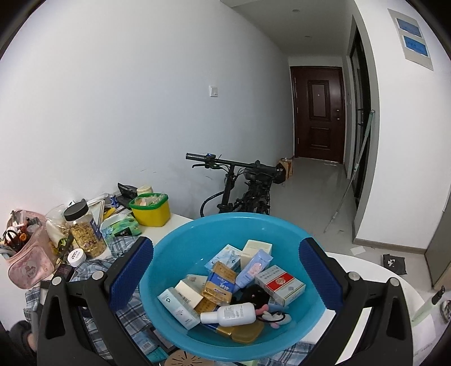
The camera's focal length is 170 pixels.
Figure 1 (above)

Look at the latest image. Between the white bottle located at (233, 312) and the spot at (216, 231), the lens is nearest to the white bottle located at (233, 312).
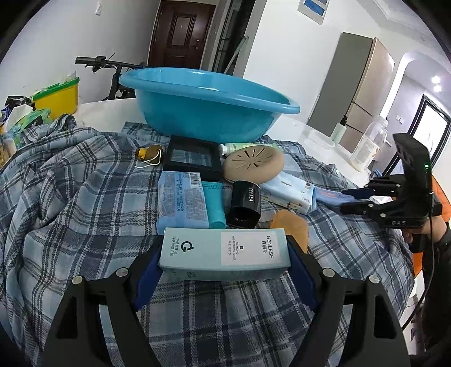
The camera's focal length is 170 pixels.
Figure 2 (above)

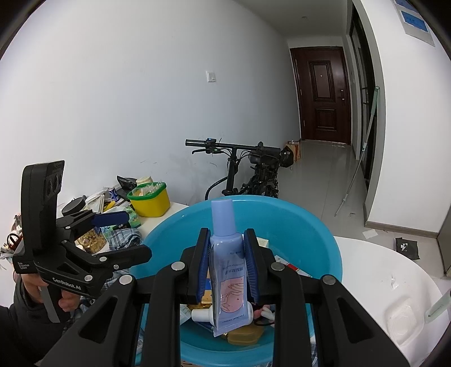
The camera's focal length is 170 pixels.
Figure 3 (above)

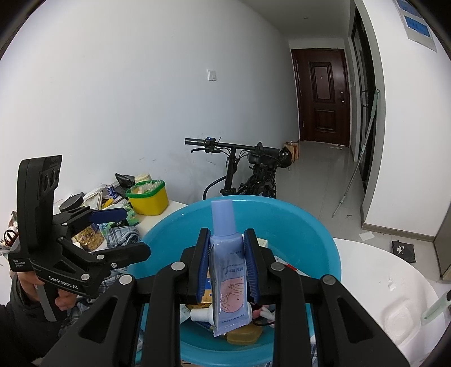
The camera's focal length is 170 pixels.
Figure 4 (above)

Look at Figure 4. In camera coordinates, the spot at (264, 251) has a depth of 93 millimetres.
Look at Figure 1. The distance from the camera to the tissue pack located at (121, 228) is 481 millimetres.
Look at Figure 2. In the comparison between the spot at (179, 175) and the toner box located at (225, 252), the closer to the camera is the toner box located at (225, 252).
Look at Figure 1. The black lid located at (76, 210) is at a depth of 367 millimetres.
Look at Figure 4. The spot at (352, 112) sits 2439 millimetres from the camera.
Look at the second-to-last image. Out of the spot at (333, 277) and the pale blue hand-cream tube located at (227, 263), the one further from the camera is the pale blue hand-cream tube located at (227, 263).
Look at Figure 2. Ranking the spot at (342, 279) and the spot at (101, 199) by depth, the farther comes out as the spot at (101, 199).
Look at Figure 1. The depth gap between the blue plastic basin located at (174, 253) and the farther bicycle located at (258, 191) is 1050 millimetres.
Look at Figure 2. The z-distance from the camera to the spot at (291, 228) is 162 millimetres.
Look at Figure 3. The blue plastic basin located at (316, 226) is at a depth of 270 millimetres.
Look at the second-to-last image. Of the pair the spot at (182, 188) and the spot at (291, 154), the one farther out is the spot at (291, 154).
